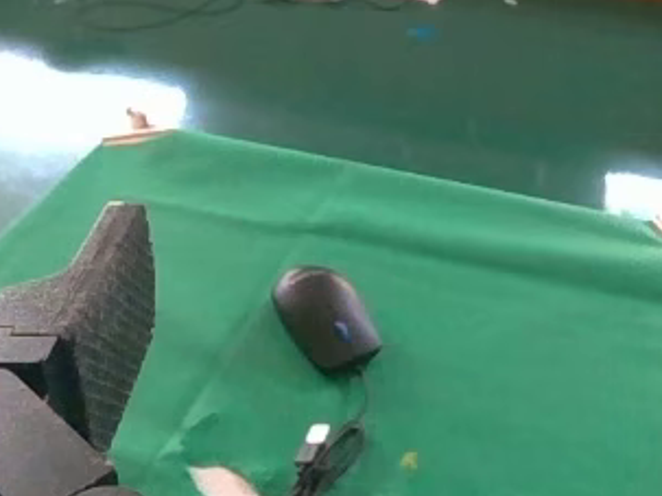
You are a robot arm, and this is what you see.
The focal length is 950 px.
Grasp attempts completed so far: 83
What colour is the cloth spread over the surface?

Green.

How far does the camera sit from the black mouse near <326, 315>? Use m.

0.71

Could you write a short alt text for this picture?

A wired computer mouse rests on a cloth with its cable bundled beside it and a dark gripper at the left edge.

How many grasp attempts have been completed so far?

So far, 83 grasp attempts have been completed.

camera to point <617, 151> distance pls
Use m.

2.30

Estimate depth: point <250, 44>. Use m.

2.73

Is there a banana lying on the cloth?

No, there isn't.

Tell which is farther away: point <636, 184> or point <444, 396>.

point <636, 184>

